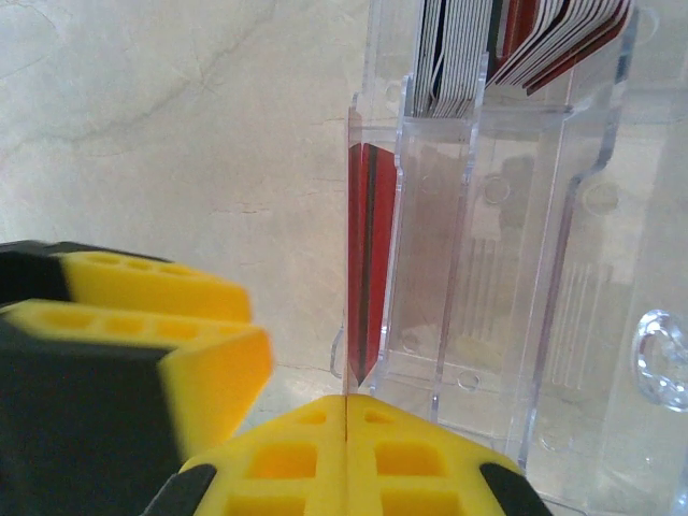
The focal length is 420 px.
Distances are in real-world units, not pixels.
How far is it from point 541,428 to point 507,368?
2.8 centimetres

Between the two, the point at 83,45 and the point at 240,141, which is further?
the point at 83,45

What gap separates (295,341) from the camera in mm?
217

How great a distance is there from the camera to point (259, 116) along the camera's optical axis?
8.15 inches

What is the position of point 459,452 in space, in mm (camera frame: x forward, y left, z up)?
(66, -19, -30)

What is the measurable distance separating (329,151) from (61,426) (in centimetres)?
14.8

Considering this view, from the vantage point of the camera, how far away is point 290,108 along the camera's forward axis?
20.0cm

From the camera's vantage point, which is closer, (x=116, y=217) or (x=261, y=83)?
(x=261, y=83)

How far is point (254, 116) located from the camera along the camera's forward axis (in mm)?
208

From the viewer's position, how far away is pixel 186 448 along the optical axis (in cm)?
9.6

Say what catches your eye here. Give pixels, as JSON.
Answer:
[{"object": "red credit card", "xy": [363, 269]}, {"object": "clear plastic case", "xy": [516, 269]}]

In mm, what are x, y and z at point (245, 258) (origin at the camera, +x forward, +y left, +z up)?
(222, 49, 1)

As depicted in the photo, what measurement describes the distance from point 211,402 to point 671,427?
166 millimetres

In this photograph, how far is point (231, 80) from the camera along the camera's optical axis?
21.0cm

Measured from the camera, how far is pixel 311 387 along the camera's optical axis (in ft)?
0.713

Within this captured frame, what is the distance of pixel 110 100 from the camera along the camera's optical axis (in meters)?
0.245

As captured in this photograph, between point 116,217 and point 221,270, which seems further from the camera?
point 116,217

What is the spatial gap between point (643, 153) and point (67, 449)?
190 millimetres
